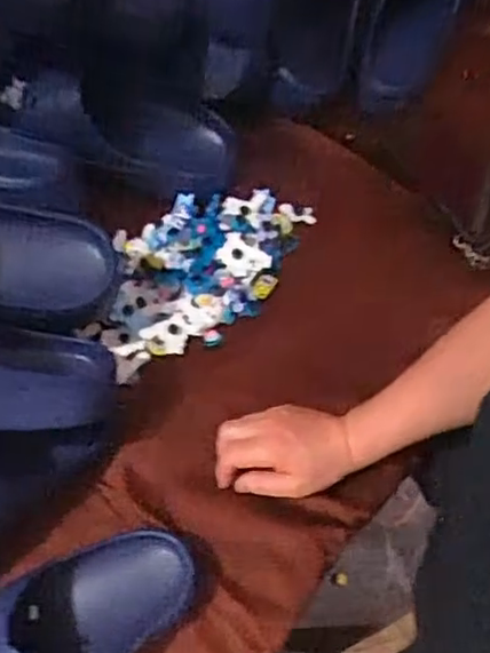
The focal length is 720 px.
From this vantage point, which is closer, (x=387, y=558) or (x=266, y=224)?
(x=266, y=224)

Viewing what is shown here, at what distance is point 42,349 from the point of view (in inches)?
23.86

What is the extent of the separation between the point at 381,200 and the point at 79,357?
0.371m

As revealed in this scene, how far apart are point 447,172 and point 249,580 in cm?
49.0

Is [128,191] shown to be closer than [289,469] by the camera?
No

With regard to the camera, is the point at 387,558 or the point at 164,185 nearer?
the point at 164,185

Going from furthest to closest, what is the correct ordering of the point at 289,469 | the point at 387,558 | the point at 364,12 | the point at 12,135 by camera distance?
the point at 387,558 > the point at 364,12 > the point at 12,135 > the point at 289,469

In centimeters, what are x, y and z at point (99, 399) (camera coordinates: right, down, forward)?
(-11.6, 6.0, 58.0)

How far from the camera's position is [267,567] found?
0.612 meters

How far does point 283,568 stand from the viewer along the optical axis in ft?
1.999

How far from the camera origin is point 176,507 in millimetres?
643

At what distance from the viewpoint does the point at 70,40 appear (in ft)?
2.271

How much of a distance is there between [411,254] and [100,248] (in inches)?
12.78

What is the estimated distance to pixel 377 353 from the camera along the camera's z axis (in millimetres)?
732

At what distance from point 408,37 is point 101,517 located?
1.898 feet

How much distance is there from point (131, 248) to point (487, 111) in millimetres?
415

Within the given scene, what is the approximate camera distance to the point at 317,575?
608mm

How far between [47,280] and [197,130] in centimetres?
24.4

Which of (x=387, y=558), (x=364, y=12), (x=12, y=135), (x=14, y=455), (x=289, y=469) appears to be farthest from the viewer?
(x=387, y=558)

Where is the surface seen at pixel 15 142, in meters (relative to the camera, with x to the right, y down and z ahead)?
(-0.206, -0.159, 0.708)

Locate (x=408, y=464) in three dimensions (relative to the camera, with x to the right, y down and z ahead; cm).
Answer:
(15.3, 12.9, 66.0)

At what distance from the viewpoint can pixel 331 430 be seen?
600mm

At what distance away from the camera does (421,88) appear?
0.825 m
